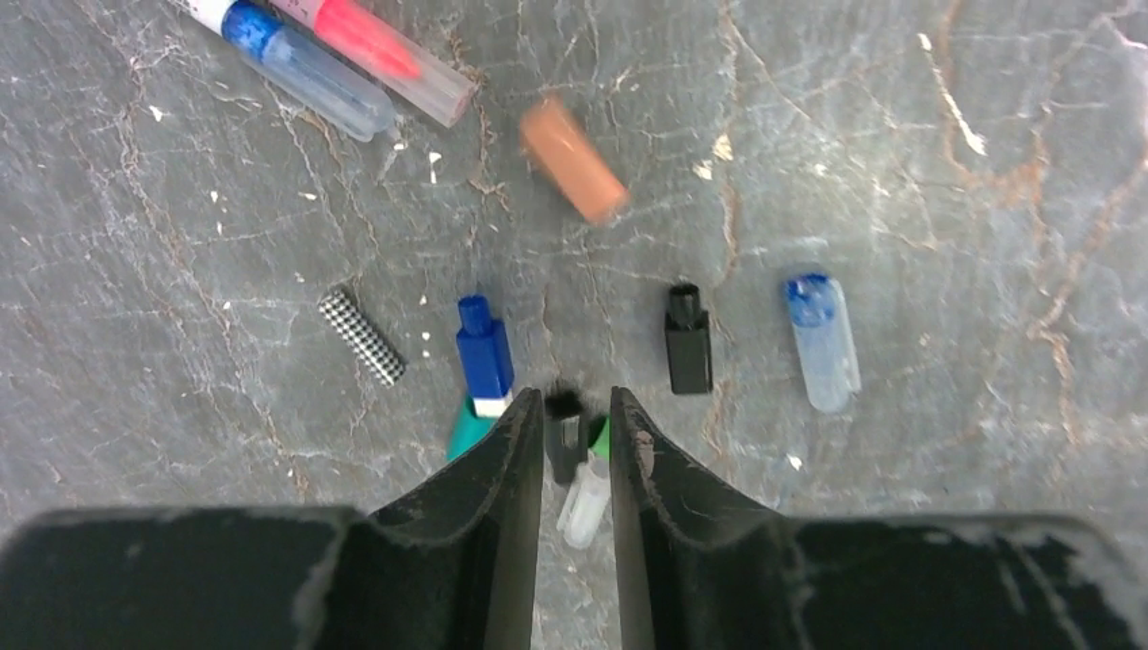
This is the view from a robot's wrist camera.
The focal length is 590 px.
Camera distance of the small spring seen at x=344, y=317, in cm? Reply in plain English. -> Looking through the camera, the small spring seen at x=344, y=317 is about 18.7 centimeters away.
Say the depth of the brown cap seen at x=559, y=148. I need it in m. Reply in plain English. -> The distance between the lens and the brown cap seen at x=559, y=148 is 0.149 meters.
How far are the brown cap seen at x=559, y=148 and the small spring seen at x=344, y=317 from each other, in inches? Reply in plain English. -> The distance of the brown cap seen at x=559, y=148 from the small spring seen at x=344, y=317 is about 3.6 inches.
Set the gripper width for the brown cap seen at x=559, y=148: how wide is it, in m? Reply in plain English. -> The brown cap seen at x=559, y=148 is approximately 0.014 meters in width.
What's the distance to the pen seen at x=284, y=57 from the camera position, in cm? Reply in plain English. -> From where the picture was taken, the pen seen at x=284, y=57 is about 14.6 centimeters away.
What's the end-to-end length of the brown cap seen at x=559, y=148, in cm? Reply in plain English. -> The longest measurement of the brown cap seen at x=559, y=148 is around 3.4 centimeters.
